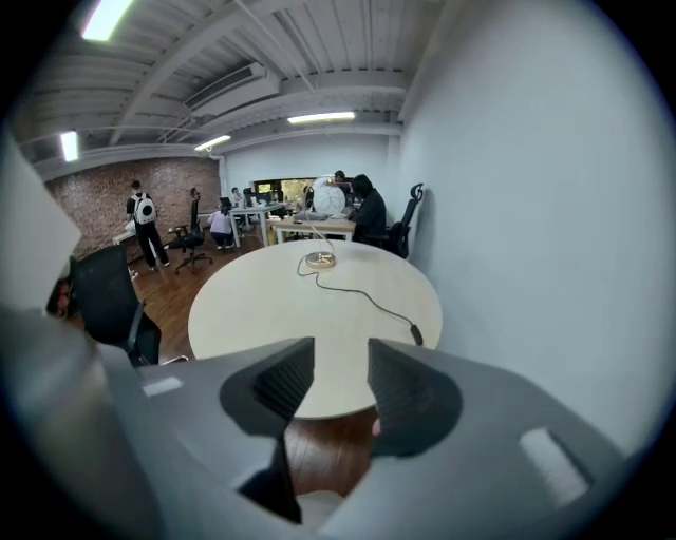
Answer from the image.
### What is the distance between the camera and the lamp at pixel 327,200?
Maybe 57.8 cm.

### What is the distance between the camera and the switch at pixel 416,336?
Maybe 36.9 cm.

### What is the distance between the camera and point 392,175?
Maybe 321.1 cm.

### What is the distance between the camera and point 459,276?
Maybe 84.9 cm.

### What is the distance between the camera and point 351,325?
Maybe 42.7 cm.

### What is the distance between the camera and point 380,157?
Maybe 332.1 cm.

